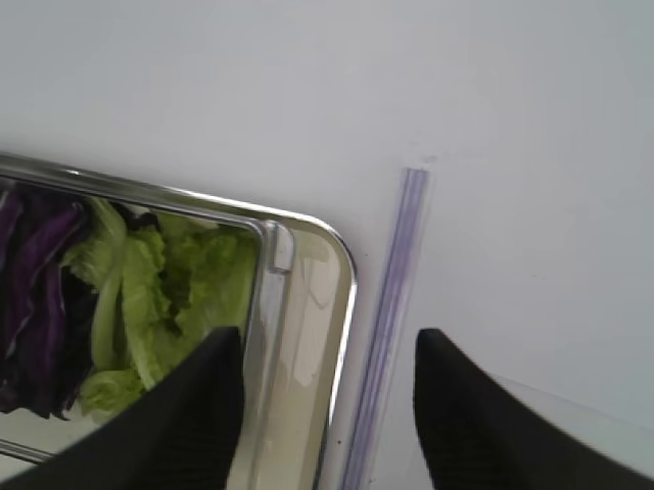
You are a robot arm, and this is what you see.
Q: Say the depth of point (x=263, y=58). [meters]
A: 0.254
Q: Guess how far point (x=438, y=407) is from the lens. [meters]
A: 0.103
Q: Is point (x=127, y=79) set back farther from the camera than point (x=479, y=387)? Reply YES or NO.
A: YES
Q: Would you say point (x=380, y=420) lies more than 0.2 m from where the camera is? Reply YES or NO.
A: YES
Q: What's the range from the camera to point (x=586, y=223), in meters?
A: 0.245
